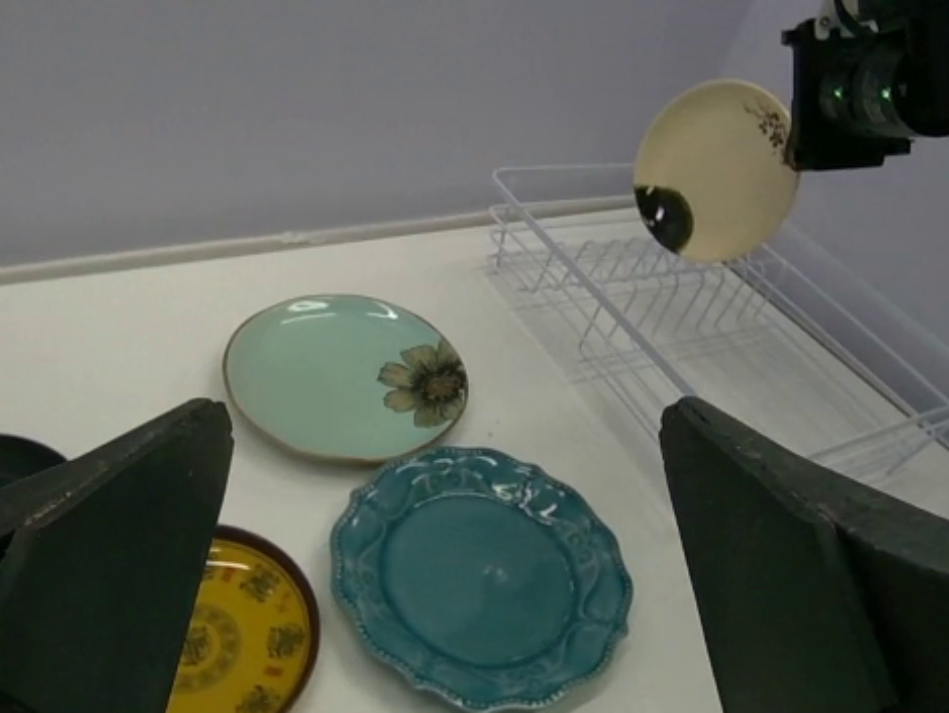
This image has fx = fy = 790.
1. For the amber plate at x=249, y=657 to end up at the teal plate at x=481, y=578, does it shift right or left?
Right
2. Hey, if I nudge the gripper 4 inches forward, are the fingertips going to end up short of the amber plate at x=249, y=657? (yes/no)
No
